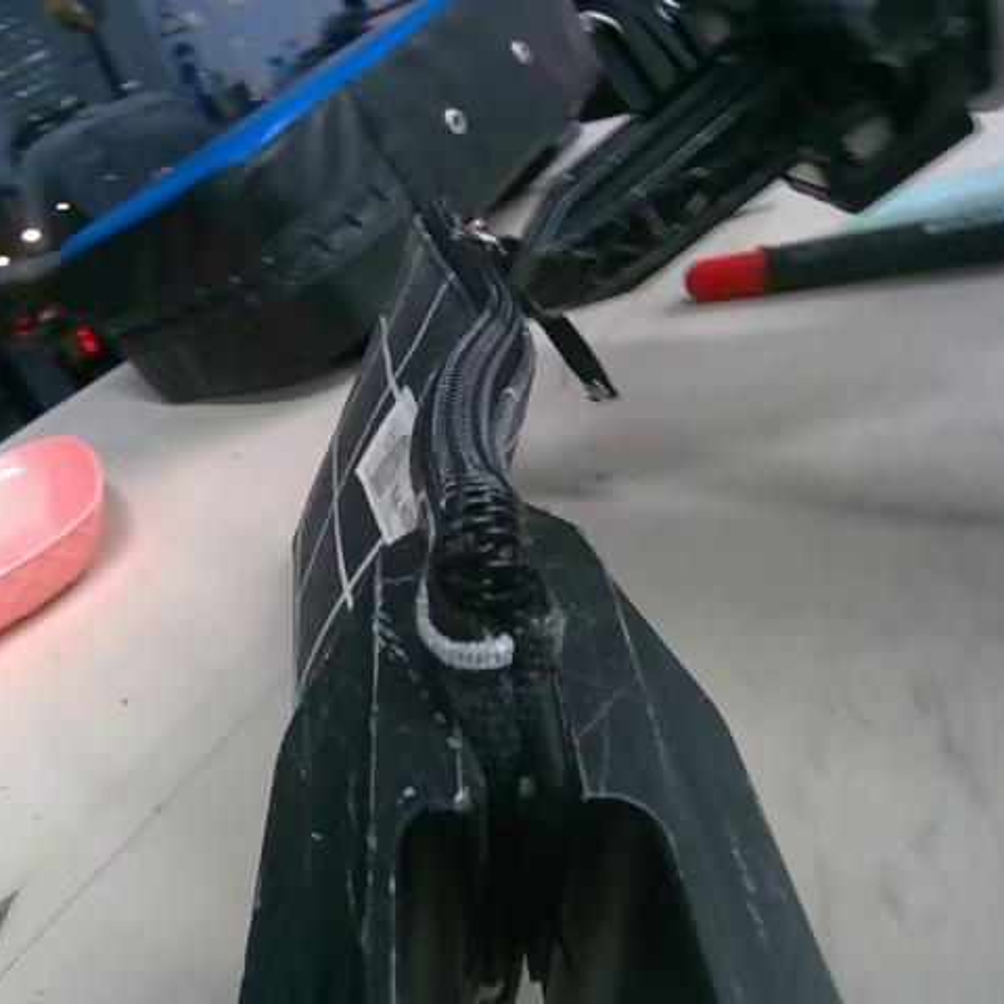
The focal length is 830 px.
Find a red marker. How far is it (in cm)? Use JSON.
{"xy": [869, 249], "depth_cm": 31.0}
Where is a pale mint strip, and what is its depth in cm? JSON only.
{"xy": [982, 183], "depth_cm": 32.7}
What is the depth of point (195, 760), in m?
0.240
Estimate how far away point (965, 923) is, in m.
0.128
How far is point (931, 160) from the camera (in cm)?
17.2
